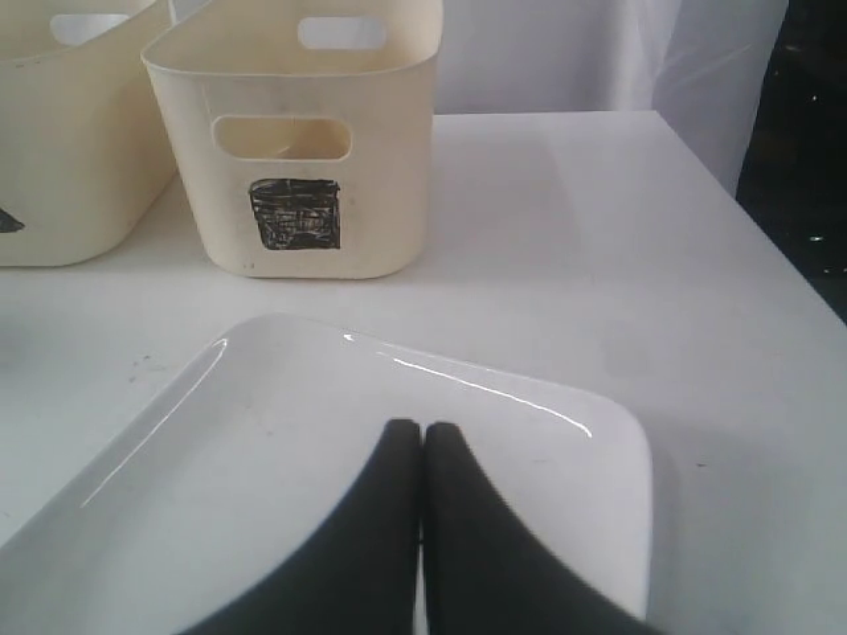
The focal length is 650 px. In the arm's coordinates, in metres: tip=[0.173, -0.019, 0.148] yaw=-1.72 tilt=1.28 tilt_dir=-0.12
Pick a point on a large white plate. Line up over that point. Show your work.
Large white plate: at (242, 457)
Where the gripper would land: below the picture
Offset right in the picture ≈ -0.099 m
Offset up in the picture ≈ 0.138 m
Picture right, in the arm's axes = (cos(yaw), sin(yaw)) = (cos(-1.72), sin(-1.72)) = (-0.149, -0.989)
Picture up, in the arm's axes = (-sin(yaw), cos(yaw)) = (0.989, -0.149)
Move = offset right · picture right + offset up · picture up = -0.099 · (-0.149, -0.989) + 0.138 · (0.989, -0.149) = (0.151, 0.077) m
Target = tip + move = (0.173, -0.019) + (0.151, 0.077) = (0.324, 0.058) m
Length of the move = √(0.151² + 0.077²) = 0.169 m
Lined up already (within 0.02 m)? 0.169 ≥ 0.02, so no
